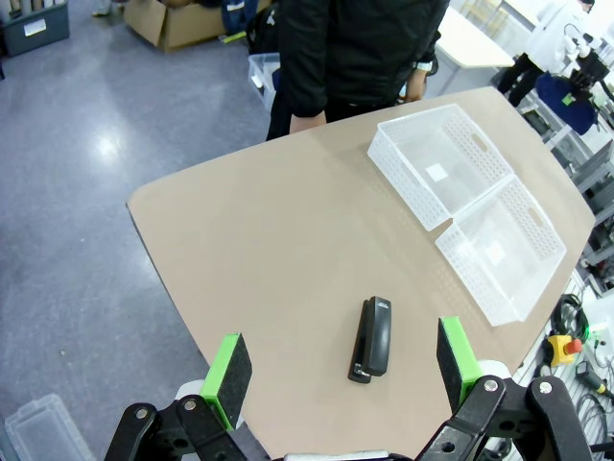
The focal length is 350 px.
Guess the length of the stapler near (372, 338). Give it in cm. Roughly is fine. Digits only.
12
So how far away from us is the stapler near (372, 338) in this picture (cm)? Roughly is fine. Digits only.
43
